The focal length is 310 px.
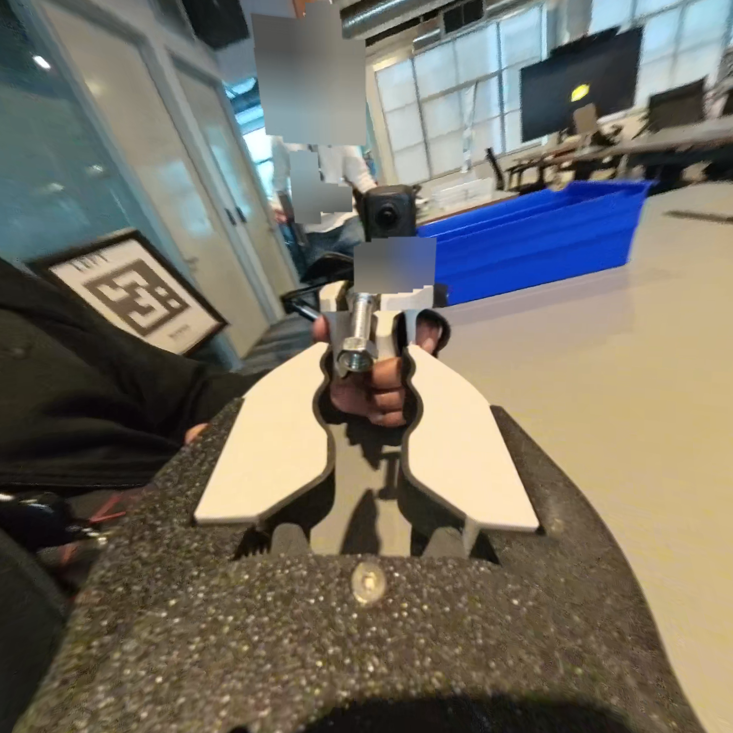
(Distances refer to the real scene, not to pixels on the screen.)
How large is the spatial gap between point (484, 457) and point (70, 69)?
2819 mm

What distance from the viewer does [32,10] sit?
1567 millimetres

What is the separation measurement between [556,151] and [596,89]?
1602mm

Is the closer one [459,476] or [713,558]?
[459,476]

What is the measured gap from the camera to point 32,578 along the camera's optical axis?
0.148 meters

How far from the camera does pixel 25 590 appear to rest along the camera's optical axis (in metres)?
0.146

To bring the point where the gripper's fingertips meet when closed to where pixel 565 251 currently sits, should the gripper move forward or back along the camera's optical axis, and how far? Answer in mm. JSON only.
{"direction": "forward", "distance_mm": 287}

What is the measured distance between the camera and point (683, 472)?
0.183m

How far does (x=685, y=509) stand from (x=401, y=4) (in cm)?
561.3

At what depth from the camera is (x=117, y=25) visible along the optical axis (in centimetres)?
212.7

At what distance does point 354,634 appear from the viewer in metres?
0.043

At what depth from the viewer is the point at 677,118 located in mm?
2851

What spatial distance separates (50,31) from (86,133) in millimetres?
426

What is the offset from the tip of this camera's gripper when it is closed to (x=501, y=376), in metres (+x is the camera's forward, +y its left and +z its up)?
(0.164, -0.136, -0.021)

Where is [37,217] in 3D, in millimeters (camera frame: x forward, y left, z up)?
(1491, 1593, 723)

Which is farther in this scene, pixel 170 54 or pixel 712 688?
pixel 170 54

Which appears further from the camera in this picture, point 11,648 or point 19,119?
point 19,119

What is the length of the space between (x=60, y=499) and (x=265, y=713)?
206mm

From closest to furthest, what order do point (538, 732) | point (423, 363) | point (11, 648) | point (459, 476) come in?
point (538, 732)
point (459, 476)
point (423, 363)
point (11, 648)

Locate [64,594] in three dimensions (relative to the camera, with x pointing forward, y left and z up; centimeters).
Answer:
(15.6, 15.3, -11.6)

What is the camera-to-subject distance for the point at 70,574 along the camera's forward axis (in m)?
0.163

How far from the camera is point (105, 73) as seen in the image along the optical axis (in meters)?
1.995

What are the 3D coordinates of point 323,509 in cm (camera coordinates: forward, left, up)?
(7.5, 1.0, -3.5)

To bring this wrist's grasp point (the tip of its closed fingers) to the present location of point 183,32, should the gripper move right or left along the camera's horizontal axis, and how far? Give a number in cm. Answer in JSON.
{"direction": "left", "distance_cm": 167.6}

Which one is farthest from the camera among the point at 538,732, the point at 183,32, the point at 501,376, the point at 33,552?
the point at 183,32

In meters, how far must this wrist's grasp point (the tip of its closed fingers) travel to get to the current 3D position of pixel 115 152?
2.621

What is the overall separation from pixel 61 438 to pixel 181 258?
2.427m
